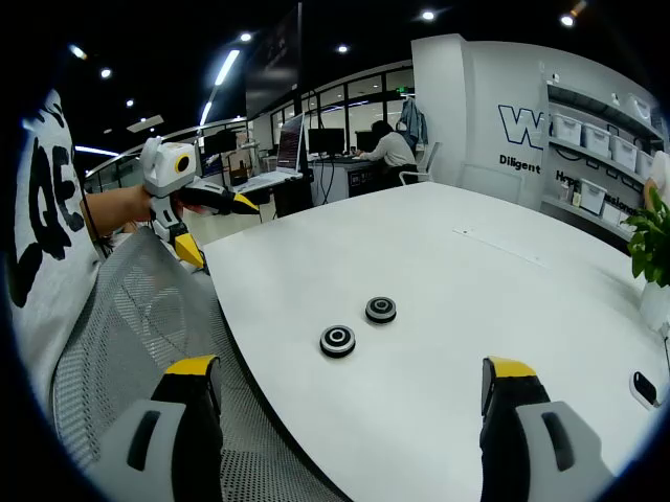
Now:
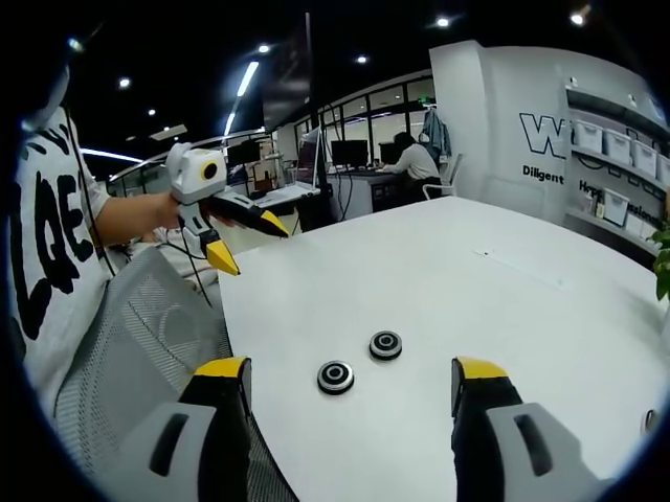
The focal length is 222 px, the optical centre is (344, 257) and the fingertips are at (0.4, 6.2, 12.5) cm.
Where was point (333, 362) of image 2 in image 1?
[335, 326]
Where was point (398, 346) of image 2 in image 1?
[392, 310]
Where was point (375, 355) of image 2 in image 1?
[371, 318]
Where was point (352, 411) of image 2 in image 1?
[356, 374]
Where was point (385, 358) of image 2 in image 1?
[381, 320]
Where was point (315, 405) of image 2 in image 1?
[320, 368]
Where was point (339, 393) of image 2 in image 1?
[342, 355]
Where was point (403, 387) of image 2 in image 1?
[402, 350]
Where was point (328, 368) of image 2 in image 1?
[330, 332]
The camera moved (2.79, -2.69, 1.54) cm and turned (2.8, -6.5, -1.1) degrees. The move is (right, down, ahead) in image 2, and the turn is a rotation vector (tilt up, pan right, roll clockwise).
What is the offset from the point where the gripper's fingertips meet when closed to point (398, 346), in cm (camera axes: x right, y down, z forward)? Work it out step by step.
In image 1: (392, 310)
Lens distortion: too large to triangulate
Depth ≈ 25.9 cm
Right of the camera ≈ 6.9 cm
Down from the camera ≈ 11.3 cm
From the fingertips = (right, down, depth) − fingertips = (6.9, 11.3, 25.9) − (0.4, 6.2, 12.5) = (6.5, 5.1, 13.4) cm
Between the fingers? no
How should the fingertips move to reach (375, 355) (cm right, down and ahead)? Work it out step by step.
In image 1: (371, 318)
Lens distortion: too large to triangulate
Depth ≈ 26.0 cm
Right of the camera ≈ 4.0 cm
Down from the camera ≈ 12.4 cm
From the fingertips = (right, down, depth) − fingertips = (4.0, 12.4, 26.0) − (0.4, 6.2, 12.5) = (3.6, 6.2, 13.5) cm
Between the fingers? no
